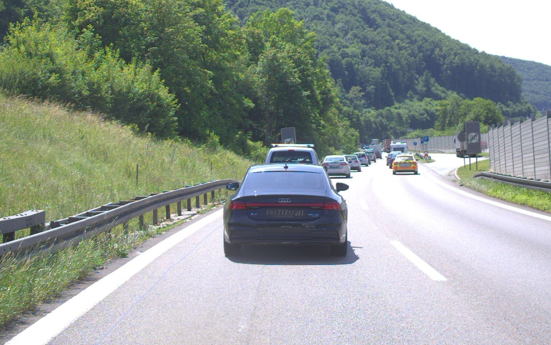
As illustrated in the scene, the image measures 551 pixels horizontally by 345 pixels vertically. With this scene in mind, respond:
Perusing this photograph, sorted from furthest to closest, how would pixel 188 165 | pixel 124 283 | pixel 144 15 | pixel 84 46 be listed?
pixel 144 15 → pixel 84 46 → pixel 188 165 → pixel 124 283

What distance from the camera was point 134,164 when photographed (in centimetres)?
4024

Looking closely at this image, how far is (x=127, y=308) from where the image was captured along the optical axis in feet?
35.8

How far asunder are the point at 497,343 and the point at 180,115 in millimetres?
61052

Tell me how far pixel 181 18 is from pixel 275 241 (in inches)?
2463

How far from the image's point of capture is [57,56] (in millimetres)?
62727

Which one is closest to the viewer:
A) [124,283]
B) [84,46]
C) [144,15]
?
[124,283]

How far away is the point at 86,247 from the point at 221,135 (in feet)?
215

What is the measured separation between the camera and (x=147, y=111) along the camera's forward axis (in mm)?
67825

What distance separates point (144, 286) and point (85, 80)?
5333 cm

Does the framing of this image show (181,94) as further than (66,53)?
Yes

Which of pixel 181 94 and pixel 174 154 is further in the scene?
pixel 181 94

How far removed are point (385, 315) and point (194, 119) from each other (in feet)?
214

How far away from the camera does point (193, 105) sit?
3025 inches

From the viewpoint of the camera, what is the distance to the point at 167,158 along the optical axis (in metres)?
49.9

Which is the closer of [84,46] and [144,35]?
[84,46]

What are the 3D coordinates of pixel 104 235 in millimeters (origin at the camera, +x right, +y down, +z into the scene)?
(-2190, 806, 13703)

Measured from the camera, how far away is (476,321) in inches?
400

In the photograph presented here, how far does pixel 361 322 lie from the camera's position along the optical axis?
32.4 ft

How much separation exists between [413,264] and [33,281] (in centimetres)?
677

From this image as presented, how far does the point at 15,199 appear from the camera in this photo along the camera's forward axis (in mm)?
24336

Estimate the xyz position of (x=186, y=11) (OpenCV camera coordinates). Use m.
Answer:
(-6.41, -11.53, 77.21)

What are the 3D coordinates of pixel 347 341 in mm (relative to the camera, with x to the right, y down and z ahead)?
(605, 1403, 8972)
